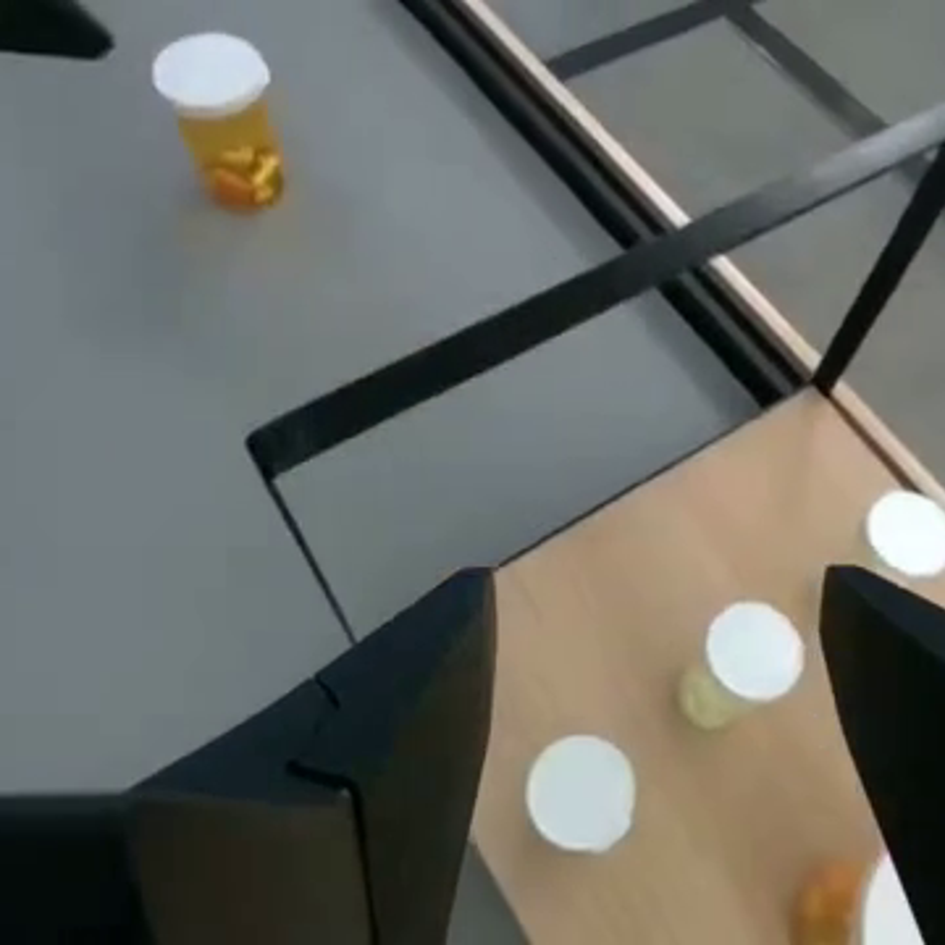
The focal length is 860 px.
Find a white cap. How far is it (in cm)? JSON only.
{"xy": [211, 64], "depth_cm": 35.9}
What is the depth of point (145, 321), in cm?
37.7
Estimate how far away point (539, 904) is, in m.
0.248
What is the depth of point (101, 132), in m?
0.426
